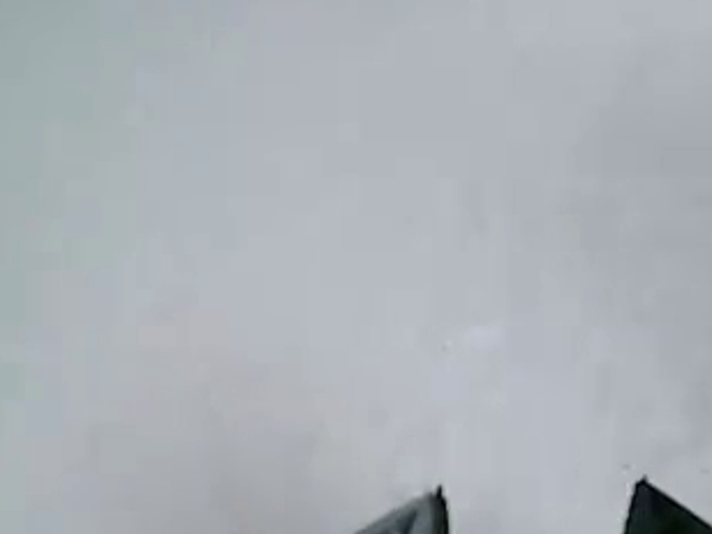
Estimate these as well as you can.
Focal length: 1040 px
**Question:** Is pixel (405, 525) less than 5 centimetres away from where the picture was taken? Write 1 for yes and 0 for no.
**Answer:** 0

**Question:** Which is the far one, pixel (472, 273) or pixel (696, 486)?
**Answer:** pixel (472, 273)

**Question:** Distance of pixel (696, 486) relative to pixel (535, 491)? Roughly is fine. Spell it out.
**Answer:** three centimetres

**Question:** How far back is pixel (153, 331) relative to pixel (280, 488), as seen by the camera? Roughly is fine. Spell it out.
**Answer:** five centimetres

**Question:** Can you tell how much farther the camera is from pixel (45, 354) than from pixel (535, 491)? Roughly is fine. Spell it out.
**Answer:** eight centimetres

**Question:** How far is pixel (280, 488) away from pixel (45, 354)? Roughly is fine. Spell it out.
**Answer:** nine centimetres

**Question:** I need the actual distance from pixel (472, 273) to pixel (405, 525), not the on-screen one. Roughly is fine. Spell it out.
**Answer:** fourteen centimetres

